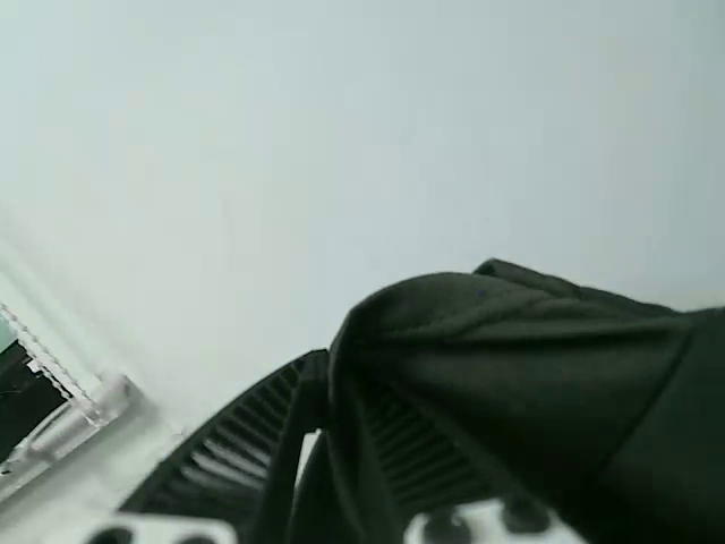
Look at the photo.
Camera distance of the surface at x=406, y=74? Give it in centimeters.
About 48.1 cm.

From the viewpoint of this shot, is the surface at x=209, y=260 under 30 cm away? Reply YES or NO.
NO.

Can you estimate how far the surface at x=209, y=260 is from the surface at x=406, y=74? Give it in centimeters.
About 27.2 cm.

